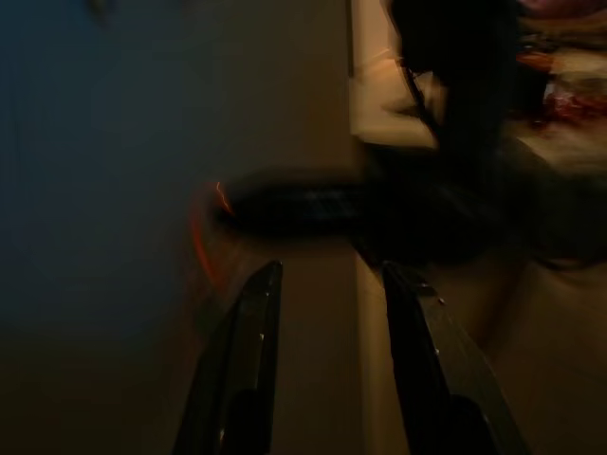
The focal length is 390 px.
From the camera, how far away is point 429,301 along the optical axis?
85 mm

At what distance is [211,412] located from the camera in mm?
65

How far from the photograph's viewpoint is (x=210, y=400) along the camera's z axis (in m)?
0.067

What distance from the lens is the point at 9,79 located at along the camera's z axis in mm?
142

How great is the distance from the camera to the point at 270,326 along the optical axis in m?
0.086

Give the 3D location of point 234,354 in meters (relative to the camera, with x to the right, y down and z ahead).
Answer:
(-0.014, 0.025, 0.074)

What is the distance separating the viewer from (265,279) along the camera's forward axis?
0.098 m

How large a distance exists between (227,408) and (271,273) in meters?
0.041

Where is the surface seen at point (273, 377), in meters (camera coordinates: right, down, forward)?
(-0.007, 0.032, 0.080)

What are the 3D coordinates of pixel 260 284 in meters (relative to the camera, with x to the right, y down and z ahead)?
(-0.011, 0.014, 0.094)

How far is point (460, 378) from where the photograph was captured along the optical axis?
0.222 feet

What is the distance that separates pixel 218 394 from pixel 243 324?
16 millimetres

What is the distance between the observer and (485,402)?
6.4cm

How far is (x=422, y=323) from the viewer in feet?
0.262
